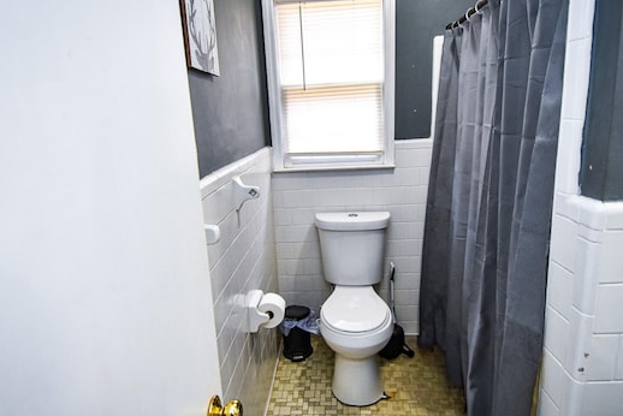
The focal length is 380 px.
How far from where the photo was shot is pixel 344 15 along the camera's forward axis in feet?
7.01

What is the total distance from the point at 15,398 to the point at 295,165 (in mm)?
2073

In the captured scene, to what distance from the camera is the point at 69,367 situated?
0.37 meters

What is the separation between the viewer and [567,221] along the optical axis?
91 cm

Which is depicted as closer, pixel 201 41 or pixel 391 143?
pixel 201 41

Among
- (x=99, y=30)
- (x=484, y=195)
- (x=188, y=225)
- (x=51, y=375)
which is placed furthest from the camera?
(x=484, y=195)

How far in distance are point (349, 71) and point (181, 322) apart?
191 centimetres

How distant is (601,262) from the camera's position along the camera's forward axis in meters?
0.83

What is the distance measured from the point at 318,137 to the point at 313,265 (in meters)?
0.80

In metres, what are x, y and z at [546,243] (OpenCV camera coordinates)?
(0.63, 0.09, 0.99)

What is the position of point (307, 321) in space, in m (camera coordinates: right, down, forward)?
(-0.02, 0.70, 2.35)

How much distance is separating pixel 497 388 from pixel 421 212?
124 cm

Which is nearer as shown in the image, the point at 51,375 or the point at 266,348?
the point at 51,375

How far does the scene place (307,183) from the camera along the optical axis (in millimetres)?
2329

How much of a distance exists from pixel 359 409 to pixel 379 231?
0.93 metres

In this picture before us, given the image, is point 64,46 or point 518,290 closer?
point 64,46

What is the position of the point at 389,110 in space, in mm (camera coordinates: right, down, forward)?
(452, -567, 2201)

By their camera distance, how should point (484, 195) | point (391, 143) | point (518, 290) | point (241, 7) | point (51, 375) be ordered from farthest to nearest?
1. point (391, 143)
2. point (241, 7)
3. point (484, 195)
4. point (518, 290)
5. point (51, 375)

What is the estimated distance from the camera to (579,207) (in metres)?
0.86

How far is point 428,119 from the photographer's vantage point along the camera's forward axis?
87.0 inches

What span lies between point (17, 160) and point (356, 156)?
2084 mm

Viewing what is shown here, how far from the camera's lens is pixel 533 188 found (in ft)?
3.29

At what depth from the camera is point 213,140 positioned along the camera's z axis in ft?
4.25
